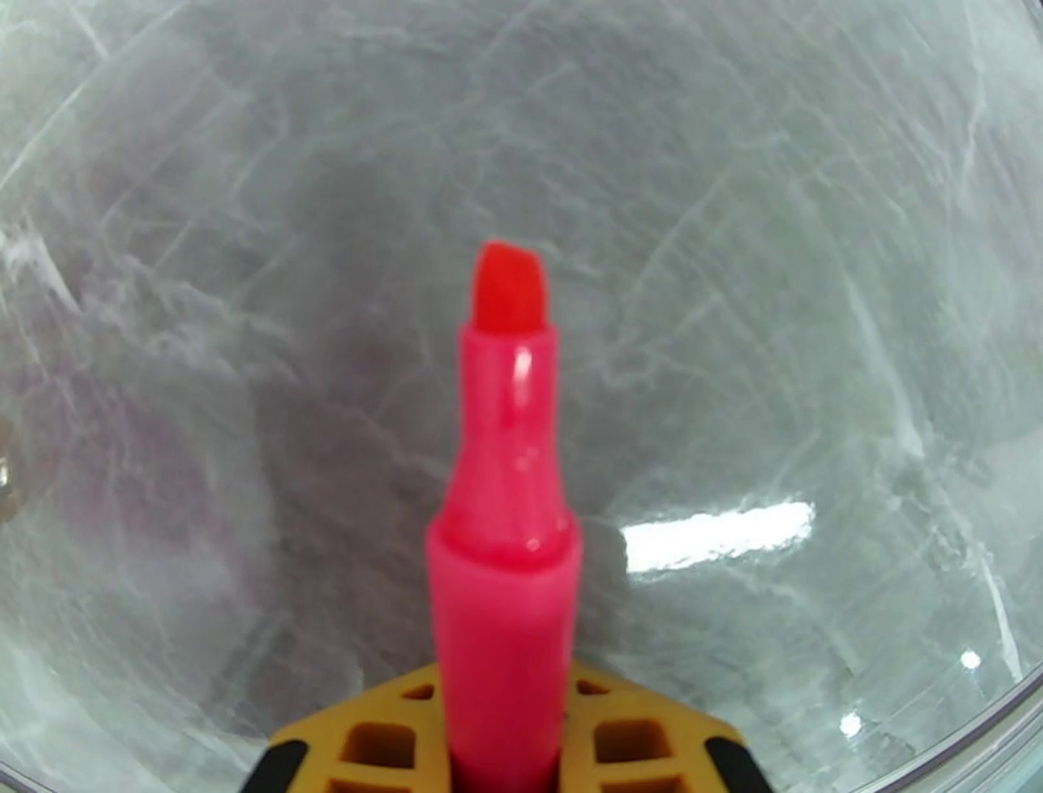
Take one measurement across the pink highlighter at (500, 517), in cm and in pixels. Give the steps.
True span ~ 1.2 cm
Endpoints: (438, 517), (574, 517)
Span in pixels = 574 - 438 = 136 px
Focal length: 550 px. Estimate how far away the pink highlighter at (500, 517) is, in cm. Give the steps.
Depth = focal length * true span / span in pixels = 550 * 1.2 / 136 = 4.9 cm
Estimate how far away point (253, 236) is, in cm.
7.7
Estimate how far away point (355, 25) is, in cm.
7.1
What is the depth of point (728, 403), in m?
0.087
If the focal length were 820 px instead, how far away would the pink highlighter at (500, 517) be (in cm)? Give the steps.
Depth = focal length * true span / span in pixels = 820 * 1.2 / 136 = 7.2 cm
